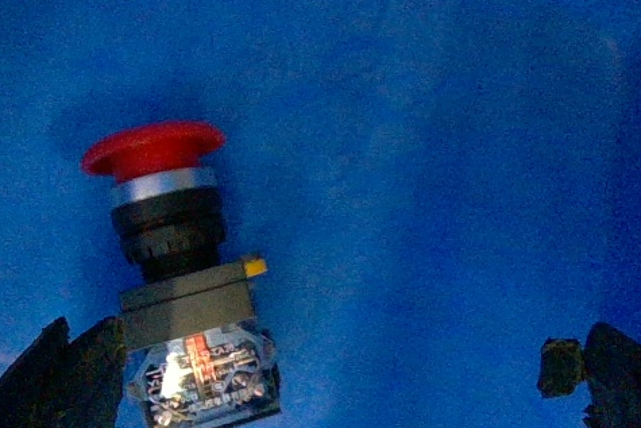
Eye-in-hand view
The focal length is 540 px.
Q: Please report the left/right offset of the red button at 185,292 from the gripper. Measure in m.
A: That's 0.040 m left.
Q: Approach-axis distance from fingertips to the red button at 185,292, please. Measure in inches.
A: Approximately 1.3 in.
